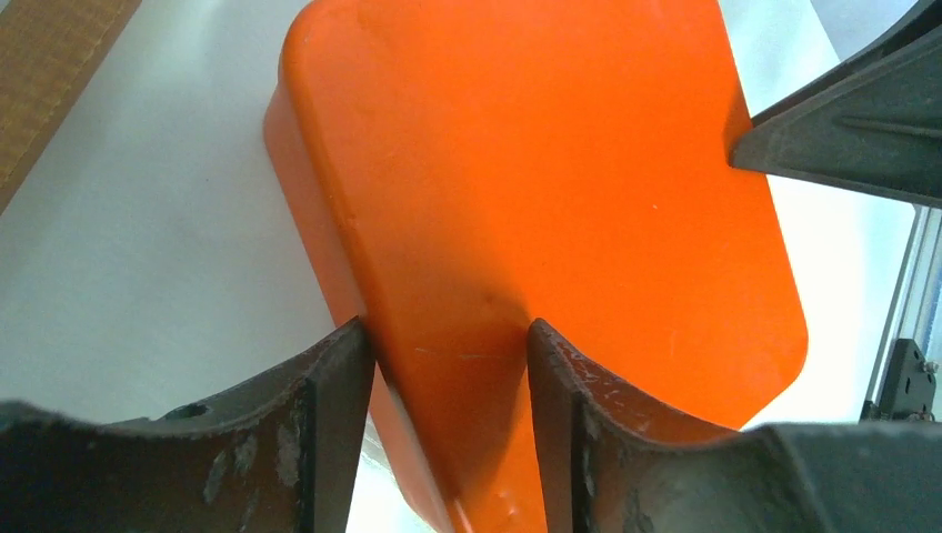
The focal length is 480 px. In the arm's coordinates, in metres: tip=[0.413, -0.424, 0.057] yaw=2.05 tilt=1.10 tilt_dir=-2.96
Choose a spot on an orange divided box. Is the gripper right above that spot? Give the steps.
Orange divided box: at (501, 133)
Where the gripper would land: (450, 325)
Gap right in the image: about 0.001 m
Gap up in the image: about 0.051 m
Image right, in the arm's axes = (cos(yaw), sin(yaw)) = (cos(2.05), sin(2.05)) = (-0.461, 0.887)
Image up, in the arm's axes = (-sin(yaw), cos(yaw)) = (-0.887, -0.461)
Move = gap right * image right + gap up * image up = 0.001 * (-0.461, 0.887) + 0.051 * (-0.887, -0.461) = (-0.046, -0.023) m
Goal = tip + move = (0.413, -0.424) + (-0.046, -0.023) = (0.367, -0.447) m
Length of the move = sqrt((-0.046)^2 + (-0.023)^2) = 0.051 m
Lined up (within 0.02 m)? 0.051 >= 0.02, so no
